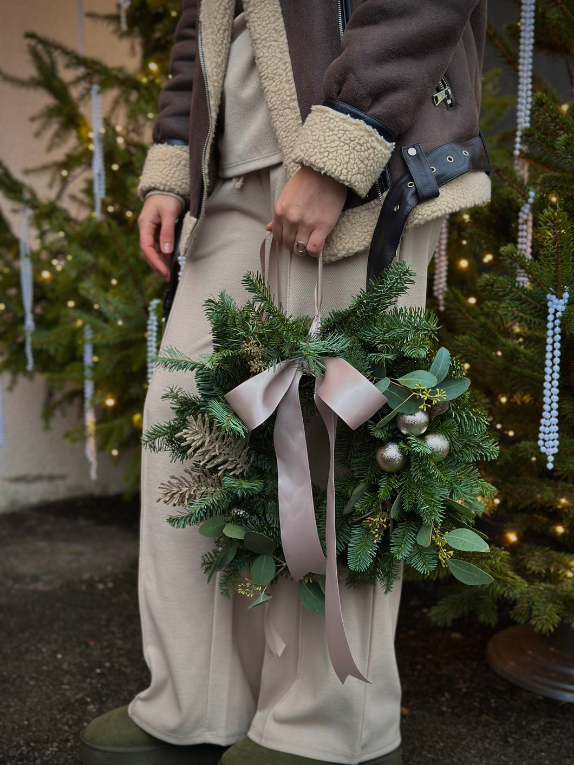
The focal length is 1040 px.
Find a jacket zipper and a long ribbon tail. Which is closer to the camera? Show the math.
Jacket zipper: at (206, 141), depth ≈ 168.4 cm
Long ribbon tail: at (331, 576), depth ≈ 153.0 cm
Comparison: 153.0 < 168.4
Closer: long ribbon tail
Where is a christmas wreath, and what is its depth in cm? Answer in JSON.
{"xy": [376, 459], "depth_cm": 156.5}
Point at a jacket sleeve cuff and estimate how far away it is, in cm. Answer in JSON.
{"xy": [342, 148], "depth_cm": 148.7}
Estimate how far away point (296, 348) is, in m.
1.545
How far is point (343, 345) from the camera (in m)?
1.539
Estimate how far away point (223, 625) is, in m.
1.772
